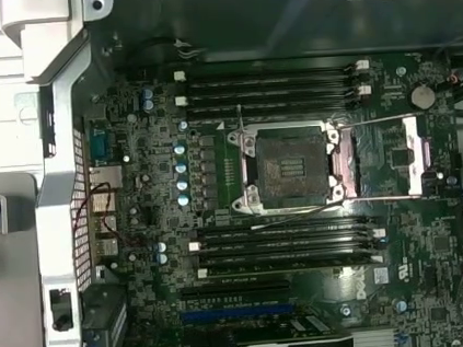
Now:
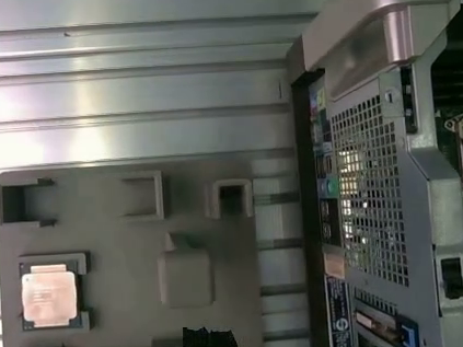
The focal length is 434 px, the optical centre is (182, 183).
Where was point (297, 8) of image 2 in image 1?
hidden
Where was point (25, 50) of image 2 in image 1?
out of view
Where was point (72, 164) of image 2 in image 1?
out of view
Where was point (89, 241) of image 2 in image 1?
out of view
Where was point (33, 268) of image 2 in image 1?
out of view
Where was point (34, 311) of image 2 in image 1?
out of view
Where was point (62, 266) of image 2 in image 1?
out of view
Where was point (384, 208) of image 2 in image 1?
hidden
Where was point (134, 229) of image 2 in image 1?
out of view
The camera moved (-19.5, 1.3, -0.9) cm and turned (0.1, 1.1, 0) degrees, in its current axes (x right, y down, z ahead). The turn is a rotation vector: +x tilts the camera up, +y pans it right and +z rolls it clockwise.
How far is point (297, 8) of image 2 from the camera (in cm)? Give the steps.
Same point in image 1: hidden, so can't triangulate
Depth ≈ 38.5 cm
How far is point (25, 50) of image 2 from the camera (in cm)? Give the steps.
Same point in image 1: out of view, so can't triangulate
Depth ≈ 37.3 cm
